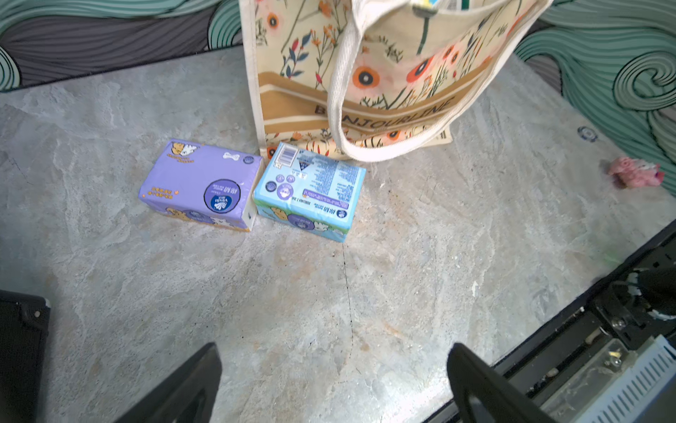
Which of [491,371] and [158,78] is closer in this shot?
[491,371]

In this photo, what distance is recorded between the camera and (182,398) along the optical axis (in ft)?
0.231

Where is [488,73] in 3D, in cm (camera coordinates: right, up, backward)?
(20.3, 17.5, -31.0)

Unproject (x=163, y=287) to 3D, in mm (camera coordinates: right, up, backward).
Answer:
(-225, -88, -314)

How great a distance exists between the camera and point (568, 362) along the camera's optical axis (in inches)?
12.73

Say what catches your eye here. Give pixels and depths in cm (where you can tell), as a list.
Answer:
- floor [329,275]: 33.8 cm
- pink toy [635,175]
- purple pack [199,184]: 31.5 cm

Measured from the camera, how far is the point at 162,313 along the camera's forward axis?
30.1cm

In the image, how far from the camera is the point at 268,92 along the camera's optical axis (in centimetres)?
28.8

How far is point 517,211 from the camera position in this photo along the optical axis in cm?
41.1

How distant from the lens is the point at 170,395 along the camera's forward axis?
0.218 feet

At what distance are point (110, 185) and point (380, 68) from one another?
0.421 m

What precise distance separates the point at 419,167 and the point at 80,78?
652 mm

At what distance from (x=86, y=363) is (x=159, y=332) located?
0.078 m

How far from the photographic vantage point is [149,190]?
30.9 centimetres

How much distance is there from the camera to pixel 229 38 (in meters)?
0.552

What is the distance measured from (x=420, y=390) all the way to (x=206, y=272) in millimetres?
313

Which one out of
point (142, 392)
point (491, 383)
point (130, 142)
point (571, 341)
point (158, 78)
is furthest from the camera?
point (158, 78)
